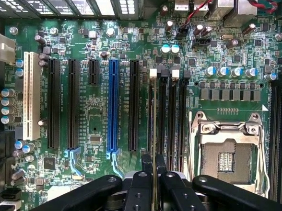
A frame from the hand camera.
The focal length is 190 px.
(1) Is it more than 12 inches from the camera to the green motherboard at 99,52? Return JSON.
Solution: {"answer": false}
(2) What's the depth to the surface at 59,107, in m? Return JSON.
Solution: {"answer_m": 0.191}
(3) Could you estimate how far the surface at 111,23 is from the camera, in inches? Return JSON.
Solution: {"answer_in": 7.5}
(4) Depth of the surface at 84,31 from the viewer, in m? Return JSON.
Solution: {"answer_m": 0.190}
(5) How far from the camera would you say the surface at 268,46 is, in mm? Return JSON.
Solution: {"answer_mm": 192}
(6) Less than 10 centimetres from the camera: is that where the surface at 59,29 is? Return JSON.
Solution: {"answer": false}
